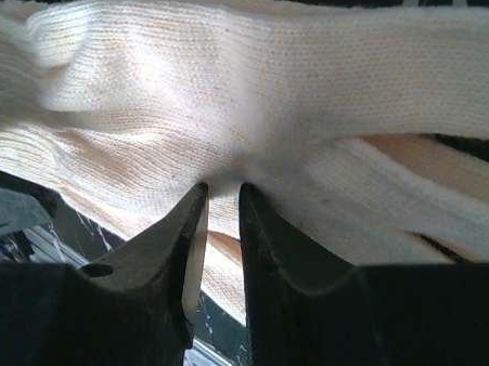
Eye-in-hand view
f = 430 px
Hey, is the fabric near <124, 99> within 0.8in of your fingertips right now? No.
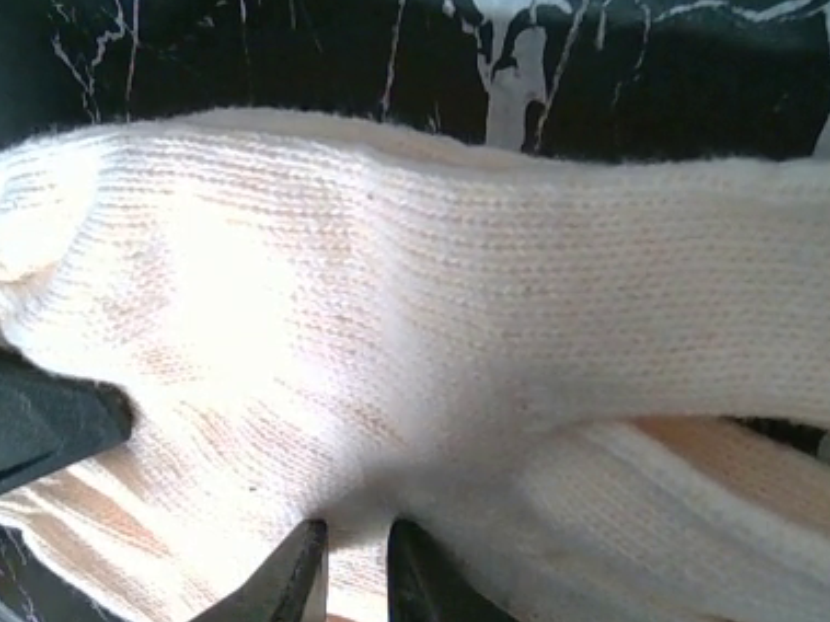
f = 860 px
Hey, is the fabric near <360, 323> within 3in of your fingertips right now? Yes.
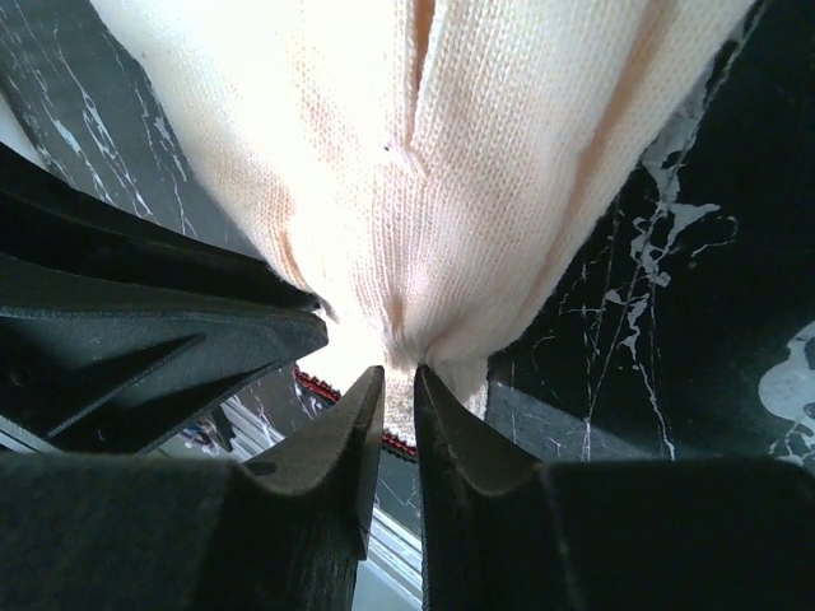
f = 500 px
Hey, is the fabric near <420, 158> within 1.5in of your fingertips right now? No.
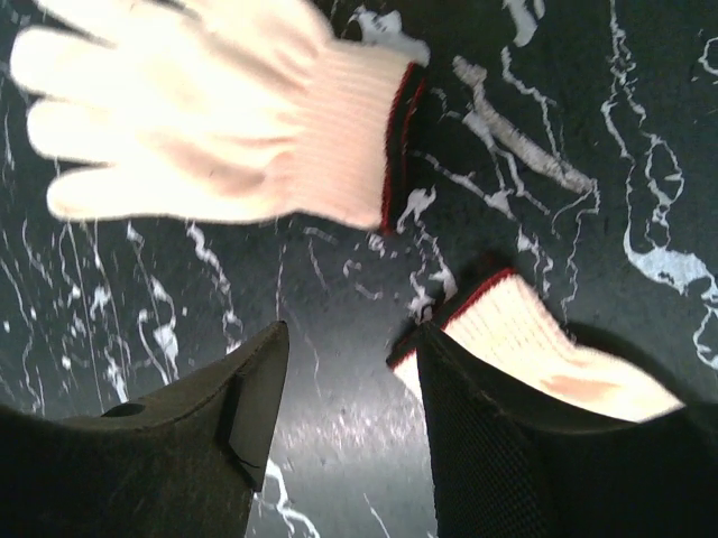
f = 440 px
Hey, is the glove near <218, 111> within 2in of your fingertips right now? No.
